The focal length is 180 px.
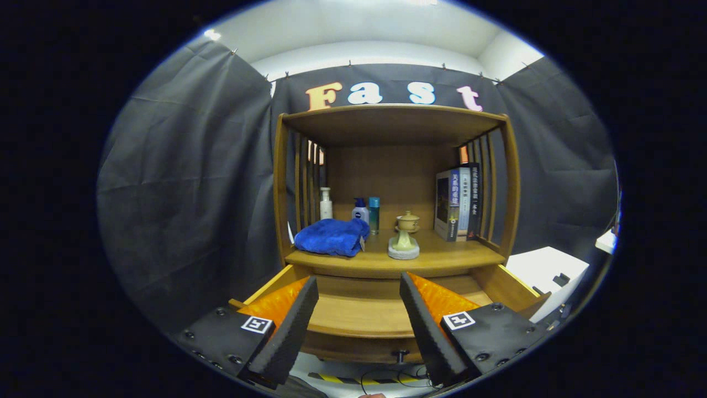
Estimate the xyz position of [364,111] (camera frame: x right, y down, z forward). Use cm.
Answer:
(1.5, -25.9, 37.9)

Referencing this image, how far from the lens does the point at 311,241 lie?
1.434 feet

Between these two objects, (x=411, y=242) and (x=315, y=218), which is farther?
(x=315, y=218)

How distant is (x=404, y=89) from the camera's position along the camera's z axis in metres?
1.078

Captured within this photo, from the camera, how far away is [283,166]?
41.1 centimetres

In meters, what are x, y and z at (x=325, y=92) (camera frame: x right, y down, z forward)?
(-0.270, -1.059, 1.168)

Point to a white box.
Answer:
(547,271)

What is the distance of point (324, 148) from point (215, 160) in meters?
0.626

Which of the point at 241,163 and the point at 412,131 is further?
the point at 241,163

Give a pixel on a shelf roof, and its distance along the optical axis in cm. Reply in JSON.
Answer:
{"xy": [389, 119], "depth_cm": 42.1}

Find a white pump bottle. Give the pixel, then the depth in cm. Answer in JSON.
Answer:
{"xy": [326, 203], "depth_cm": 64.4}

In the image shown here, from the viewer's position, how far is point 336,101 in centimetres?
116.2

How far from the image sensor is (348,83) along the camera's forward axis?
1.136m

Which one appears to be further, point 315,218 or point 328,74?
point 328,74

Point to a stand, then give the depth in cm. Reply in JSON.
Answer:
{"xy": [405, 237], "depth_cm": 42.1}

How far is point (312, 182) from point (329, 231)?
0.728ft

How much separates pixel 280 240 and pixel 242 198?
76.6cm

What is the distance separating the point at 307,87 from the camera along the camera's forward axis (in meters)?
1.184

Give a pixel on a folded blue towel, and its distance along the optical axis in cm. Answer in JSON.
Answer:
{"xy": [331, 236], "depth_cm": 44.0}

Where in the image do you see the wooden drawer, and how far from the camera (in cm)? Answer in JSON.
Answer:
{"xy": [359, 323], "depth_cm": 30.2}

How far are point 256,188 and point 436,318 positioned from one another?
4.134 feet

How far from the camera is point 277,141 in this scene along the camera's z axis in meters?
0.387

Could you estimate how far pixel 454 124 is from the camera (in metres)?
0.406
